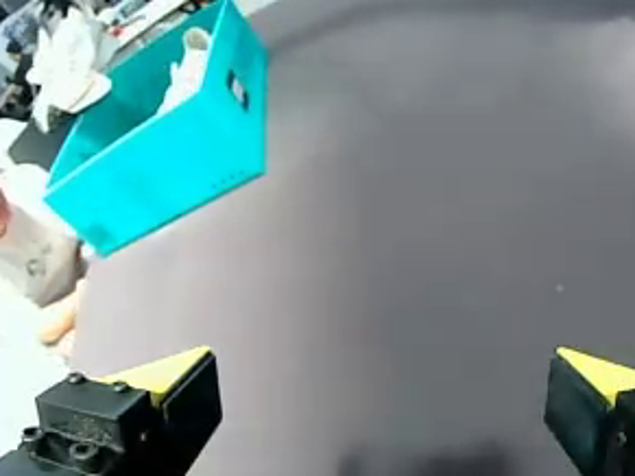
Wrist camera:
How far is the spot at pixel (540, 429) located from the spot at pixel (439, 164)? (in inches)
11 inches

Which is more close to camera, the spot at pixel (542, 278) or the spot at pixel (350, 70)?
the spot at pixel (542, 278)

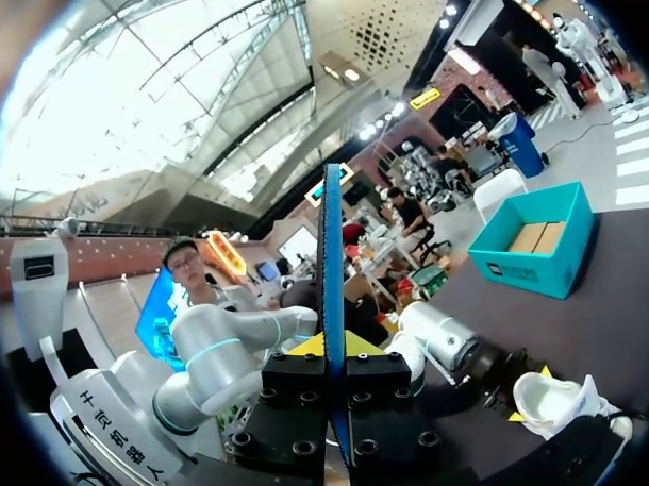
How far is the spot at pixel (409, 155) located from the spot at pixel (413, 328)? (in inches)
185 inches

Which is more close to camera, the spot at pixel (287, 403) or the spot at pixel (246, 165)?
the spot at pixel (287, 403)

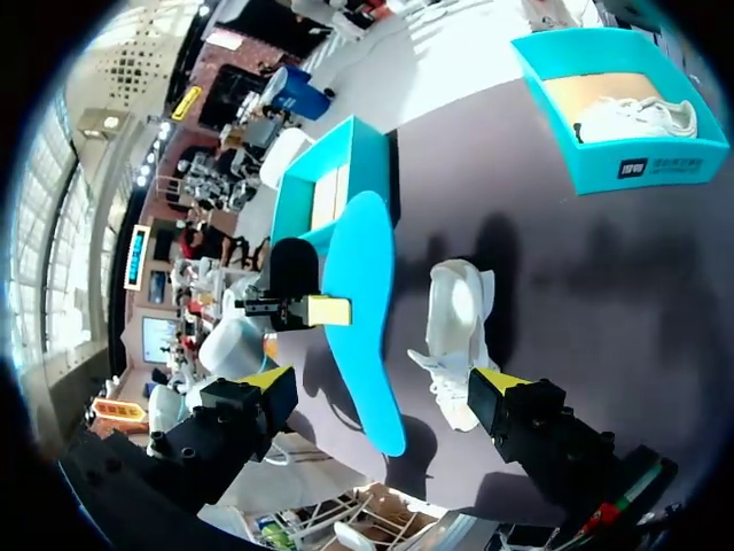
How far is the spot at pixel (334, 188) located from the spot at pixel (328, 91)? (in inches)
112 inches

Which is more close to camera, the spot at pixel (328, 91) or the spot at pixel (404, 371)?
the spot at pixel (404, 371)

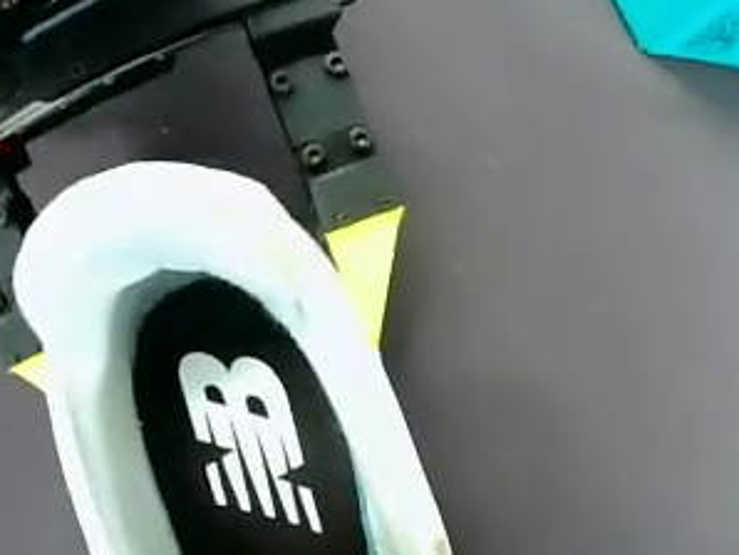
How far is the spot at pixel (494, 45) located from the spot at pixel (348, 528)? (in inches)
9 inches

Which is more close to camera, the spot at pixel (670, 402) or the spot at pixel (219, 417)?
the spot at pixel (219, 417)

